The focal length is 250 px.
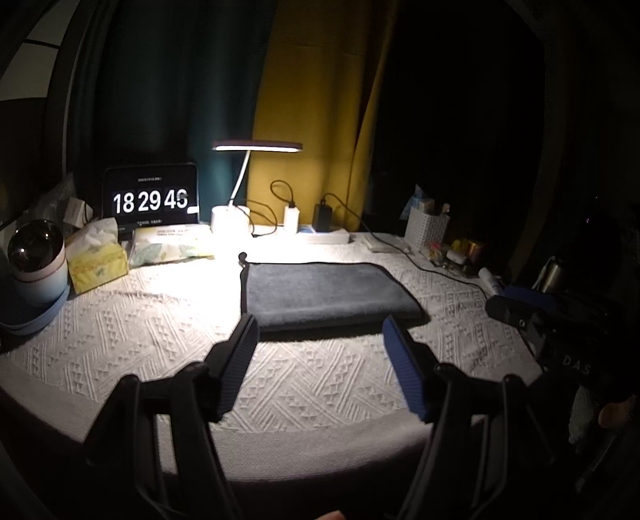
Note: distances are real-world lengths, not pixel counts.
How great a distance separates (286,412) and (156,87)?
0.711 metres

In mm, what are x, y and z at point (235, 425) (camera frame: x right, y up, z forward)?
(-83, -167, 192)

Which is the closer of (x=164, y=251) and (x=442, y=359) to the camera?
(x=442, y=359)

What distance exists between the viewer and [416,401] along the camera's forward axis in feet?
0.226

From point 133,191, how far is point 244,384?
494 millimetres

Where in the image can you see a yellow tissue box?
(97, 266)

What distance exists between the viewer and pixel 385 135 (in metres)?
0.617

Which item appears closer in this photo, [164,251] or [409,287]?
[164,251]

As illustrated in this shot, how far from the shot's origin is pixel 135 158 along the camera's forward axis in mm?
453

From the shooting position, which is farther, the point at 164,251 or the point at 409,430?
the point at 164,251

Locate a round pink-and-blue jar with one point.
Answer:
[35, 260]

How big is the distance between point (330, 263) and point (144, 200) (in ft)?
1.502

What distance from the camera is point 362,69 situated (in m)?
0.456

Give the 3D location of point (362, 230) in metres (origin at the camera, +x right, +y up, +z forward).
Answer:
(0.137, 0.088, 0.755)

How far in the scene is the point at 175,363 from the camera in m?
0.238

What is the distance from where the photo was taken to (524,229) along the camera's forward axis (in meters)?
0.865

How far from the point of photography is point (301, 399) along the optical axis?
238 millimetres

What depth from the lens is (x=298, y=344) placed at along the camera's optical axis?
1.033ft

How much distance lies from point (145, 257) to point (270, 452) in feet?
1.312
